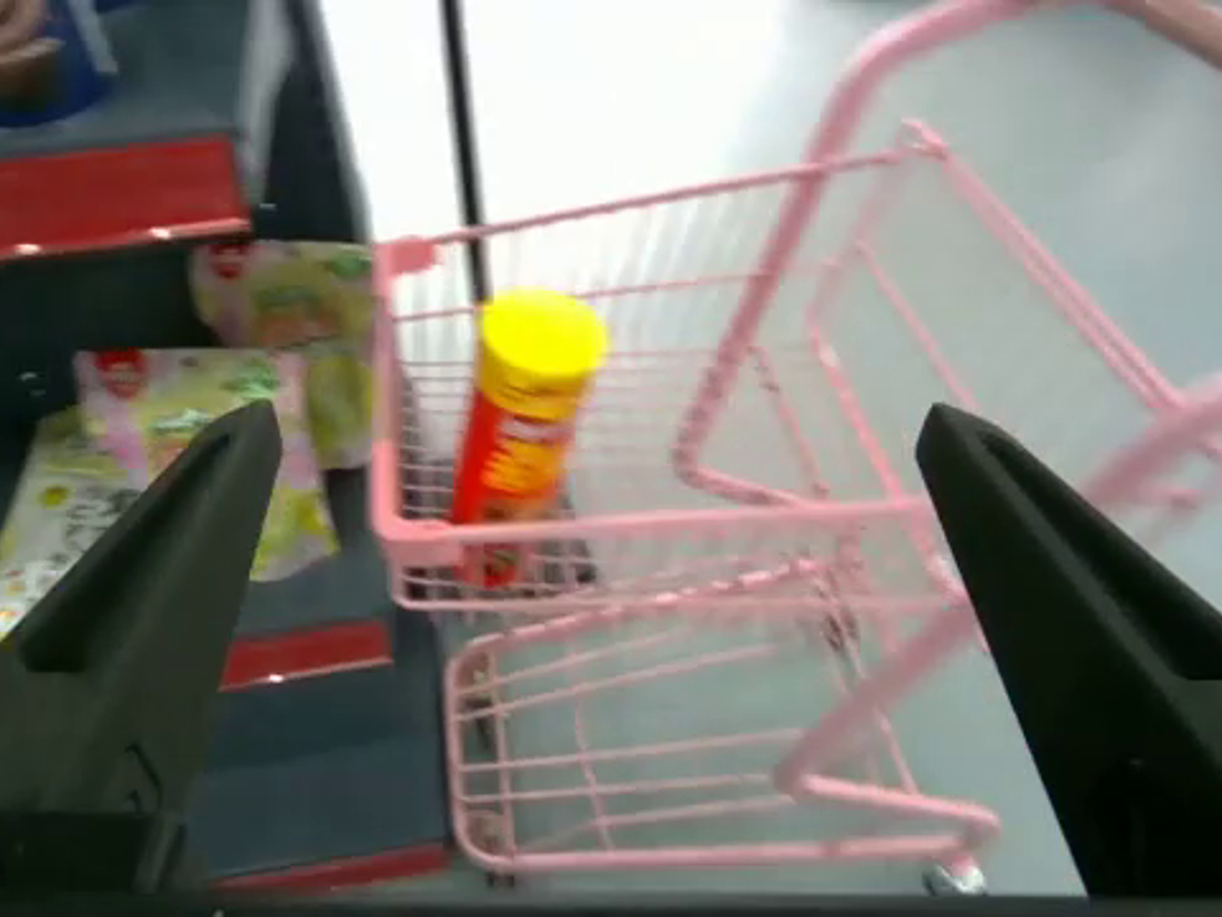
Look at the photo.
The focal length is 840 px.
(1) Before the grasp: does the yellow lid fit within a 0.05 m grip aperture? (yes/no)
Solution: no
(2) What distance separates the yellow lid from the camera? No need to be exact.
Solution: It's 0.44 m away.
